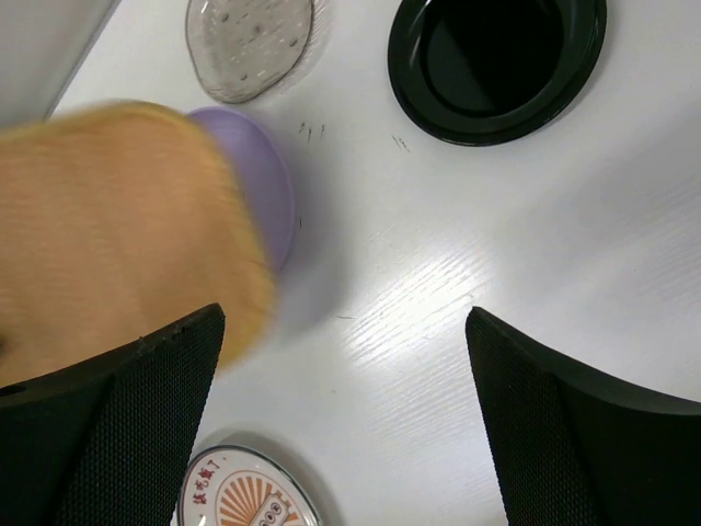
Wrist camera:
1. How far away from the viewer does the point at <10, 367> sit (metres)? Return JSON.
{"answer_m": 0.262}
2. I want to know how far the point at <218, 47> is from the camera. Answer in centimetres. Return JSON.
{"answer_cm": 43.0}
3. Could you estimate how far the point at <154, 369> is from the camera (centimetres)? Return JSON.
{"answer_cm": 10.0}
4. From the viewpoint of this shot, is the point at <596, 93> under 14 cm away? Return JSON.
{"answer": false}
